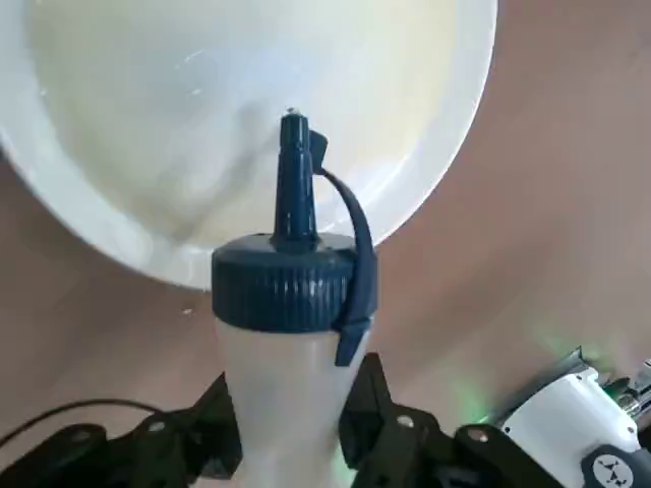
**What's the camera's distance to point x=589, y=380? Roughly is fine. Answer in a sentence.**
Point x=589, y=380 appears at a camera distance of 0.54 m.

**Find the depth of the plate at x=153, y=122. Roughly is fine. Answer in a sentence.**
The depth of the plate at x=153, y=122 is 0.15 m.

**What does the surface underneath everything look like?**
It is a plain, smooth, brownish-pink surface.

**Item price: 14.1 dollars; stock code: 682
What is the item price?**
14.1 dollars

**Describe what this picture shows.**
A black gripper holds a translucent squeeze bottle with a dark blue cap and nozzle, next to a round white dish on a brownish-pink surface, with part of a white and black device at the lower right.

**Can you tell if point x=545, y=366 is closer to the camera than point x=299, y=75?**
No

